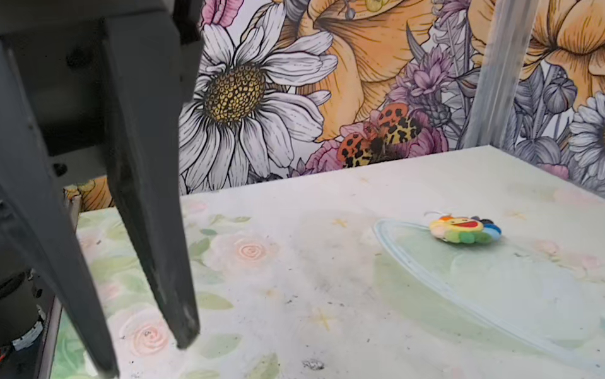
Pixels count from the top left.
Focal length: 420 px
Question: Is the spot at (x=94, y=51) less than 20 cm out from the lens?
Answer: Yes

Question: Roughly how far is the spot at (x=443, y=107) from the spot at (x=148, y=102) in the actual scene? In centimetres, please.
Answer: 80.4 cm

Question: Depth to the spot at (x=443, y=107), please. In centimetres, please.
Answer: 85.7 cm

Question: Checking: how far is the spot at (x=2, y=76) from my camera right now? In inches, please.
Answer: 3.5 in

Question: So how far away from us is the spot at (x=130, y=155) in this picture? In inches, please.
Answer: 4.2 in

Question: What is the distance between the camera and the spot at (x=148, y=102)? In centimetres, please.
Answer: 10.8 cm

